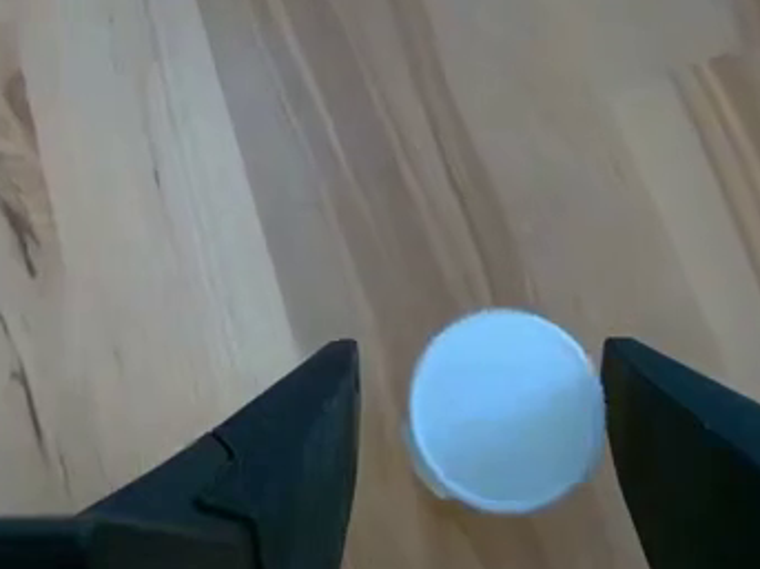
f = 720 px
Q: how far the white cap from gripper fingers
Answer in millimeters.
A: 16 mm.
